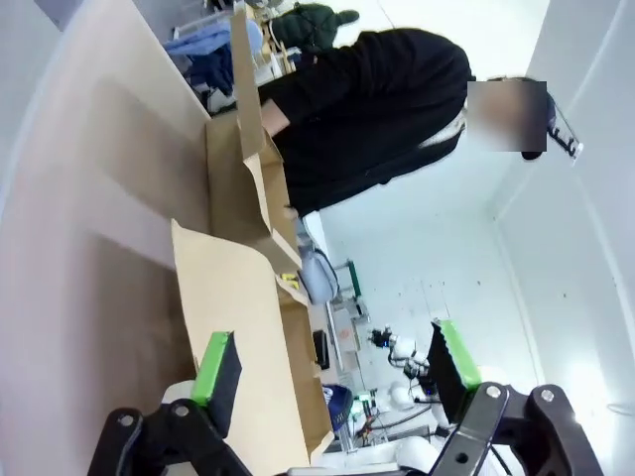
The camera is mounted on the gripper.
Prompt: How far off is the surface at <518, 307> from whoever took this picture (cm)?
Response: Approximately 371.1 centimeters

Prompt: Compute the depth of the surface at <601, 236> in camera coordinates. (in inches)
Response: Approximately 93.1 inches

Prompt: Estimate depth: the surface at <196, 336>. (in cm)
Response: Approximately 23.3 centimeters

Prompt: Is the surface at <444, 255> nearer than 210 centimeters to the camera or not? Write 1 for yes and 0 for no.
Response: 0

